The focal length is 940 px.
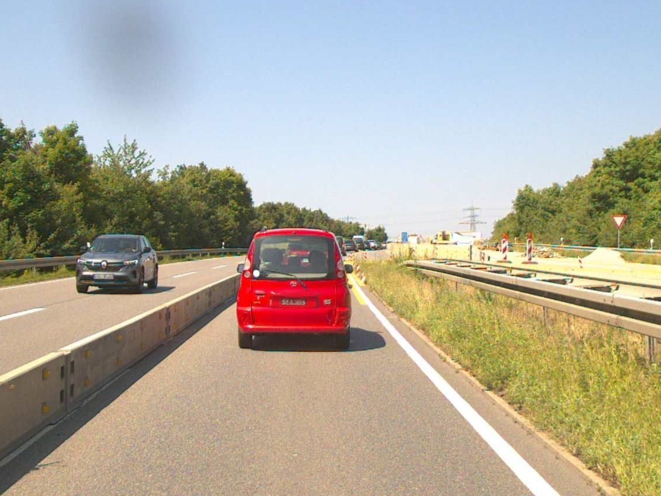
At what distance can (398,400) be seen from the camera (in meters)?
9.12

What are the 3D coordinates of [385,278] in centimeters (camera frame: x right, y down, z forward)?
(164, 86, 2796)

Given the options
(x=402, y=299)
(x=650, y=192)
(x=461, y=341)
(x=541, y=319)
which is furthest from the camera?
(x=650, y=192)

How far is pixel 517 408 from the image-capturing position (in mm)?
8515

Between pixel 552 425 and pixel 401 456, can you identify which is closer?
pixel 401 456

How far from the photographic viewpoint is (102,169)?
214ft

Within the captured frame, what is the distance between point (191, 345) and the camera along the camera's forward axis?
13582 millimetres

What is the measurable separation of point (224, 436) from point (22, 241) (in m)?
36.4

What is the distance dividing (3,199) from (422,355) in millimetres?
34410

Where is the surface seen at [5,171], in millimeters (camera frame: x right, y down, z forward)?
(-15149, -3413, 43444)

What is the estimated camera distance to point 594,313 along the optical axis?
9.71m

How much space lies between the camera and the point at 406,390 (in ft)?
32.3

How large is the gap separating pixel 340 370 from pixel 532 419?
3.77m

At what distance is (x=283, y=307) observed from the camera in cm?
1280

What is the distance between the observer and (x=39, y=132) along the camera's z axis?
56498 millimetres

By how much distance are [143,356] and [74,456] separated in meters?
5.25

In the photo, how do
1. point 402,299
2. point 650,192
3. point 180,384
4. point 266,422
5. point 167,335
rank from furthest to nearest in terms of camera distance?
point 650,192, point 402,299, point 167,335, point 180,384, point 266,422

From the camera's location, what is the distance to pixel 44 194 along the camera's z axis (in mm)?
45534

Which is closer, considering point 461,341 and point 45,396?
point 45,396

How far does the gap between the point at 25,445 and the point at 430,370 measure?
5529 mm

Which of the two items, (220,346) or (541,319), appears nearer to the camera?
(541,319)

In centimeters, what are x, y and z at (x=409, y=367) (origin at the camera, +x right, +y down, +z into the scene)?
(95, 137, 1143)

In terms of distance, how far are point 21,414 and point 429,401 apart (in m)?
3.92
